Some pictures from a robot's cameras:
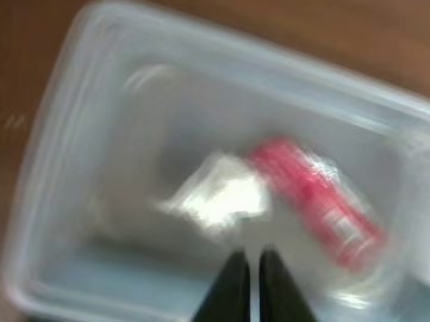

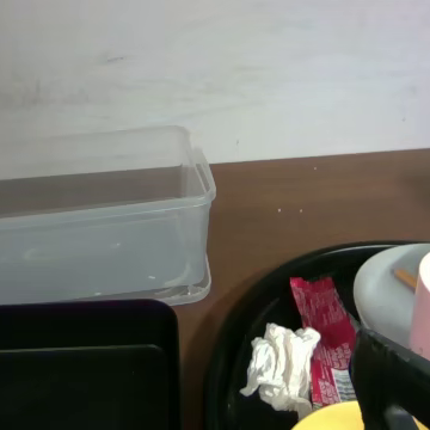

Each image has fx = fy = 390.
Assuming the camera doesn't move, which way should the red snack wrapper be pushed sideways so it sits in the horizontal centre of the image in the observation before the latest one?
left
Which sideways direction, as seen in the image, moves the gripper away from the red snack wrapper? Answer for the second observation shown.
left
